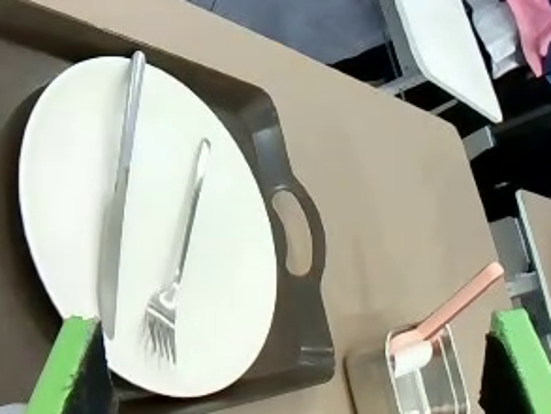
Is the surface at <49, 221> less than 90 cm out from the lens?
Yep.
What's the range from the camera to the surface at <251, 121> (cm)? Leave out the unit.
65.6
For the surface at <316, 31> and the surface at <31, 155>, how much farther from the camera is the first (cm)? Leave out the unit.
250.2
Please tell me the depth of the surface at <320, 6> as seen from the camera. (Unit: cm) Leave out the unit.
306.8
For this image, determine the depth of the surface at <461, 337>. (Unit: cm) Leave out the unit.
95.4
How far is it from the surface at <461, 337> over to the surface at <31, 155> (cm)? Leave out the unit.
72.3
i need the depth for the surface at <158, 102>
(Unit: cm) Leave out the unit.
53.2
